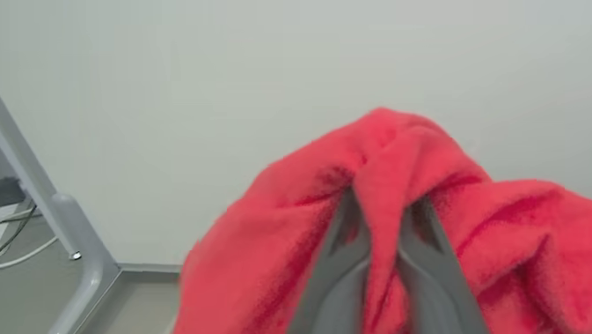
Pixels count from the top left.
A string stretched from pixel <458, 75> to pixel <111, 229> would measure 0.65 m.
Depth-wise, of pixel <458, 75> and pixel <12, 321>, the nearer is pixel <458, 75>.
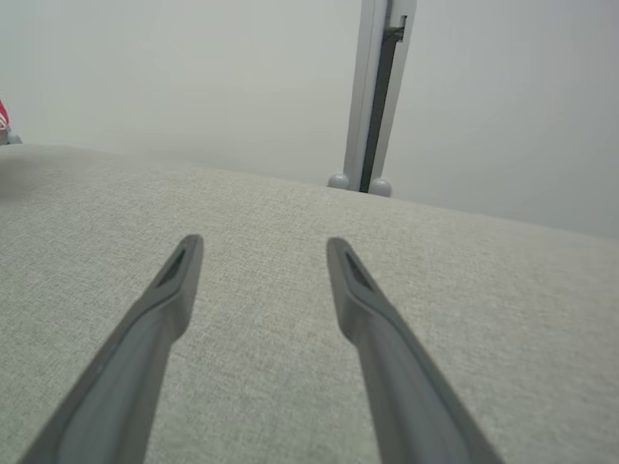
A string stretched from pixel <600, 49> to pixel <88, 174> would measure 0.65 m.
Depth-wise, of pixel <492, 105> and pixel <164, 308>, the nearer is pixel <164, 308>.
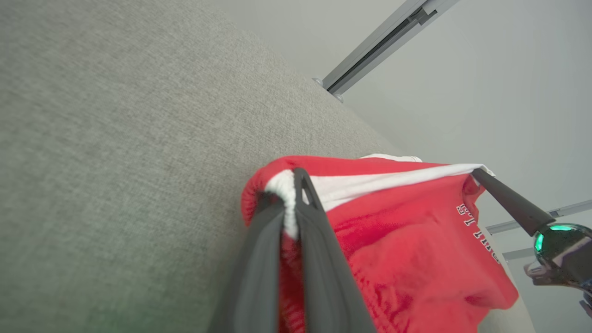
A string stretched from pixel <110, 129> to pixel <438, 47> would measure 0.59 m.
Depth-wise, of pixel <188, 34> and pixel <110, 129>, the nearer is pixel <110, 129>.
